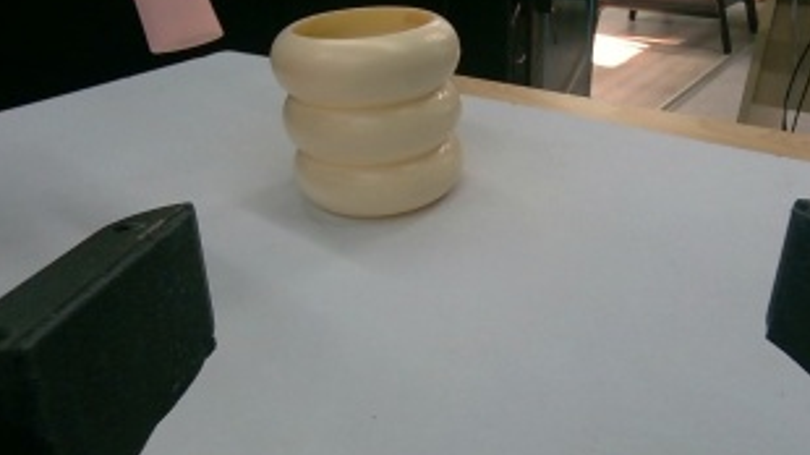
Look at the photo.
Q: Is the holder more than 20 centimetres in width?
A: nope
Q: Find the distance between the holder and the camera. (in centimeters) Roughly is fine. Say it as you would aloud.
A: twenty-nine centimetres
